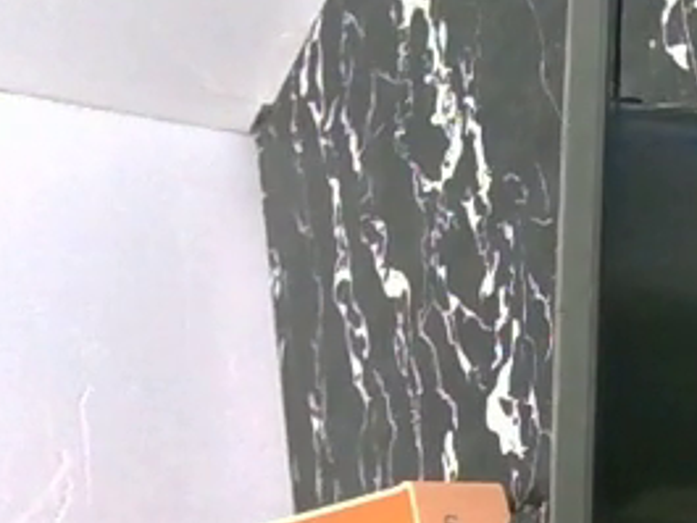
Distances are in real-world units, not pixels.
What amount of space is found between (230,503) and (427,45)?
0.32 meters

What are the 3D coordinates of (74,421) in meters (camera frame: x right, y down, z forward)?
(-0.163, 0.101, 0.740)

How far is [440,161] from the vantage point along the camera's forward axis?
57.1 cm

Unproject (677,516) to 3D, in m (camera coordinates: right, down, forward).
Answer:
(0.046, 0.036, 0.153)

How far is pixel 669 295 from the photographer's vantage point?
0.498ft

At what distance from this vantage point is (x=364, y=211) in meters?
0.65

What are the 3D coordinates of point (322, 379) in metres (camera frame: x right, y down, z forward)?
(-0.013, 0.071, 0.691)

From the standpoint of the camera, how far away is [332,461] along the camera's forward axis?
0.66 m

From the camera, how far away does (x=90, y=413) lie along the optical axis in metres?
0.75

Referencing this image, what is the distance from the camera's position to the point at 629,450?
0.15 metres

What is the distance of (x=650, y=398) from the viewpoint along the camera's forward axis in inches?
5.93

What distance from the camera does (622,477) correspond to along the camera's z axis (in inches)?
6.03

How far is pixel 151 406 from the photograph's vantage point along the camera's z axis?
764mm
